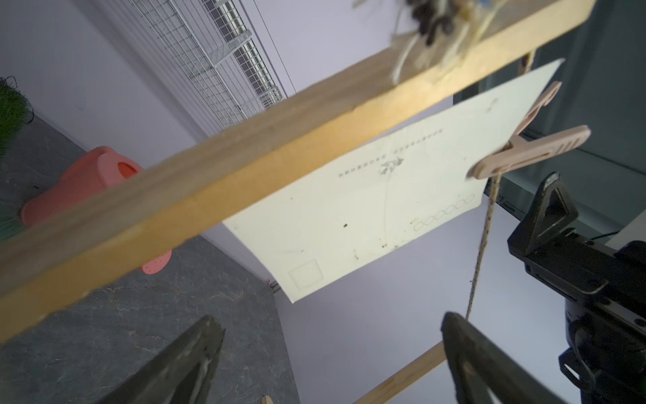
What distance separates the pink watering can near (80, 182) from the camera? 0.289 metres
What distance separates the postcard near (366, 210) from the camera? 0.116 metres
Q: in the tool frame, how should the end effector translate to align with the postcard near (366, 210)? right by 0.021 metres, up by 0.031 metres
How far left or right of the fingertips is the pink watering can near (80, 182)? left by 0.313 metres
